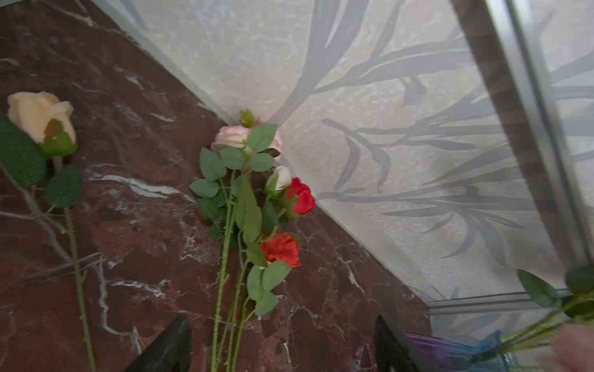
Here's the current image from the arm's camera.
Prompt: For this image, determine the depth of point [227, 312]. (in cm)
Response: 32 centimetres.

Prompt: what depth is the peach rose @ [38, 118] at
(in cm)
Response: 21 centimetres.

Prompt: How far from the camera would you say point [278, 216] is? (in cm)
Response: 39 centimetres.

Prompt: How far is point [329, 110] from where the picture was taken? (in cm)
Response: 44 centimetres.

Prompt: How much more distant than point [61, 215] is point [226, 147]? (in cm)
Response: 15 centimetres.

Prompt: Could you tell me how far apart point [61, 215] and the peach rose @ [38, 118] really are? (in cm)
Response: 9 centimetres.

Prompt: Depth to point [466, 357], please. (in cm)
Response: 44 centimetres.

